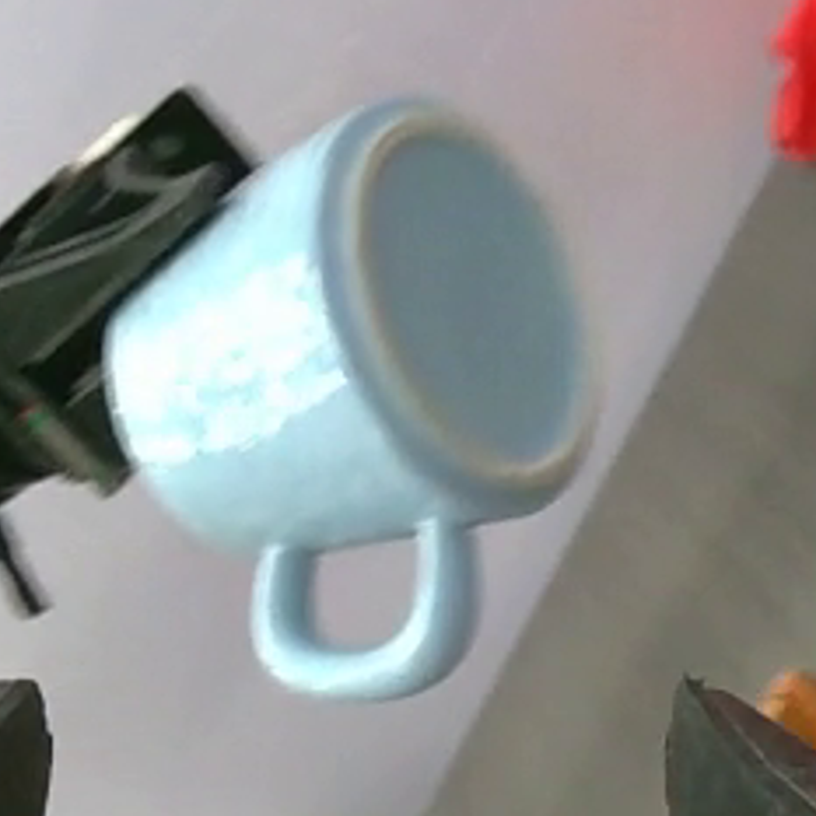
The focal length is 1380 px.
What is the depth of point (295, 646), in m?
0.332
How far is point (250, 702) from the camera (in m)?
0.875
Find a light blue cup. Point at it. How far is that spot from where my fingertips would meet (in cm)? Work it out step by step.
Where the fingertips would meet: pixel (353, 706), depth: about 14.9 cm
Light blue cup: pixel (348, 369), depth: about 29.0 cm
Forward = object depth - fingertip depth = 29.0 - 14.9 = 14.1 cm
Right of the fingertips: about -0.3 cm
Down from the fingertips: about -5.4 cm
Straight-line distance = sqrt(forward^2 + right^2 + down^2) = sqrt(14.1^2 + (-0.3)^2 + (-5.4)^2) = 15.1 cm
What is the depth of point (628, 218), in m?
0.772
